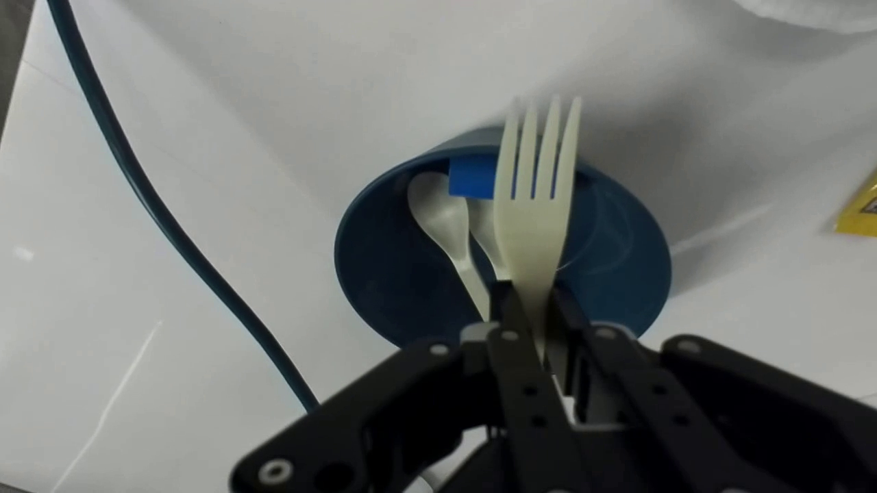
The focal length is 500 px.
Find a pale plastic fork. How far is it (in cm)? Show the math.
Pixel: (531, 200)
Endpoints: (494, 221), (566, 228)
Size in the image = sqrt((566 - 494)**2 + (228 - 221)**2) = 72 px
Actual size ~ 2.3 cm
Distance from the camera = focal length * actual size / size in the image = 500 * 2.3 / 72 = 16.0 cm
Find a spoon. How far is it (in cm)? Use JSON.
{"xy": [440, 209], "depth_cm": 29.2}
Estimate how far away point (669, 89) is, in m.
0.242
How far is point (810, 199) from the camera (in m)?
0.277
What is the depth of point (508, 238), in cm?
16.5
